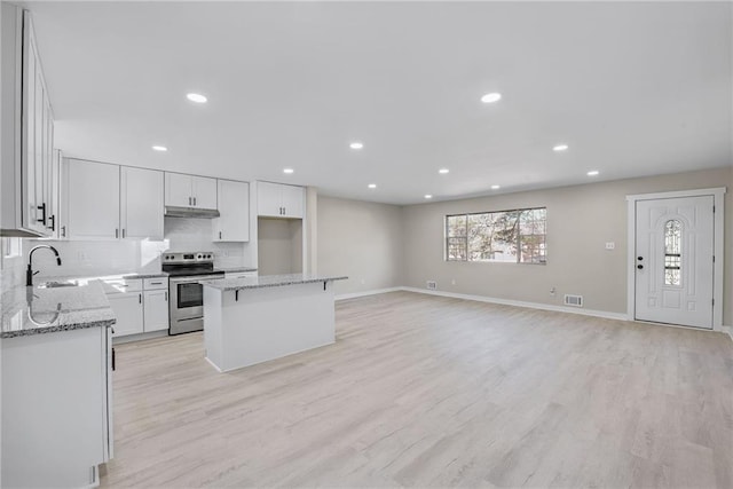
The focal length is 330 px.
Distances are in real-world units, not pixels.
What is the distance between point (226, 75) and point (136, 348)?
12.1ft

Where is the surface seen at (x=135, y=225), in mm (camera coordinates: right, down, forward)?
(-3258, -275, 4629)

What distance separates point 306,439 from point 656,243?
19.6 feet

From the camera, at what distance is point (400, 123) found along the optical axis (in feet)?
9.79

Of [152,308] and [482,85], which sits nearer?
[482,85]

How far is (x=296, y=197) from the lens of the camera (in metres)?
6.12

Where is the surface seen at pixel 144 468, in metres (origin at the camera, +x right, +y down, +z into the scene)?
(-1.29, 1.31, 1.91)

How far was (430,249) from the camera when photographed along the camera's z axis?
8.45 meters

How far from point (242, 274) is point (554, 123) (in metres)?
4.68

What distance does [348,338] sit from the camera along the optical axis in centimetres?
448

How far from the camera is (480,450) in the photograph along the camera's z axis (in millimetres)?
2074

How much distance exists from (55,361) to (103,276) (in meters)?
3.29

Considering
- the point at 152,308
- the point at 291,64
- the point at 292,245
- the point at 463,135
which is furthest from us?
the point at 292,245

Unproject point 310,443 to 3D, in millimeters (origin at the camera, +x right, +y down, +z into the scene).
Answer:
(-363, 1301, 2141)

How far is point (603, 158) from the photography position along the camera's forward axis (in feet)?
13.8

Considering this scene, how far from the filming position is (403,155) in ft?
13.3

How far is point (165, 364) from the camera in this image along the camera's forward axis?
11.7 ft

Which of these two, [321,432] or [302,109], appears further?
[302,109]

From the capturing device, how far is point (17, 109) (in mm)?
1565

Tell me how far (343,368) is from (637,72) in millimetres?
3383

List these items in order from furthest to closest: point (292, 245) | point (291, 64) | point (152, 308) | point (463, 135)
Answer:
1. point (292, 245)
2. point (152, 308)
3. point (463, 135)
4. point (291, 64)

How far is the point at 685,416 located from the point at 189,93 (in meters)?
4.42
